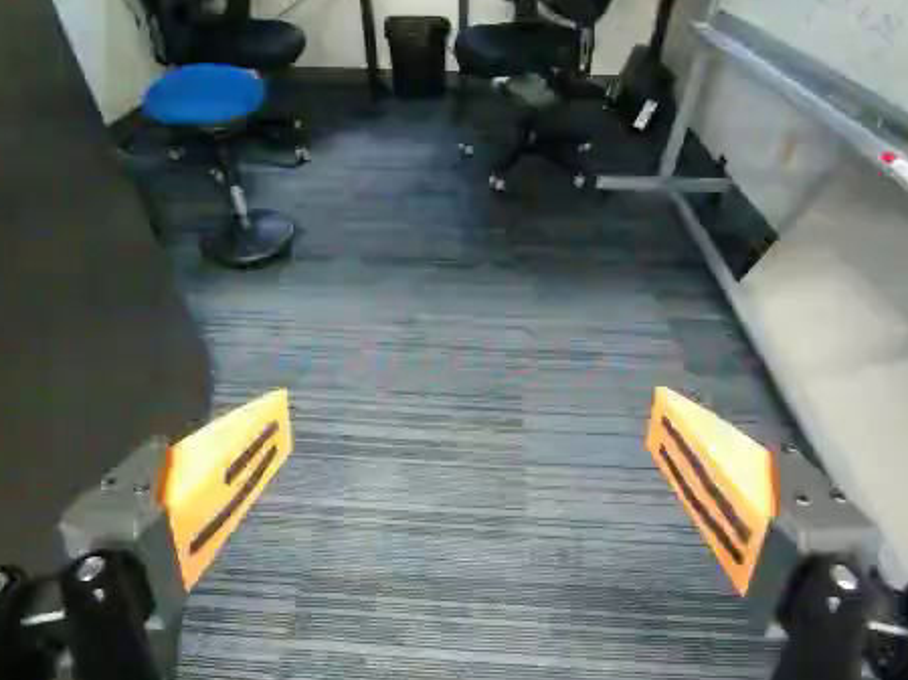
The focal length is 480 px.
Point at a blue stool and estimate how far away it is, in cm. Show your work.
Pixel: (205, 102)
Edge pixels: (195, 66), (241, 267)
Span in the image = sqrt((241 - 195)**2 + (267 - 66)**2) = 206 px
Actual span ~ 60.3 cm
Depth = focal length * actual span / span in the image = 480 * 60.3 / 206 = 140.5 cm
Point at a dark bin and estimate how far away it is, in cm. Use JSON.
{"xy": [415, 39], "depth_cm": 274.6}
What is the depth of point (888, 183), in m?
1.075
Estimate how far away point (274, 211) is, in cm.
176.7
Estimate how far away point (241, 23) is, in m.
2.099
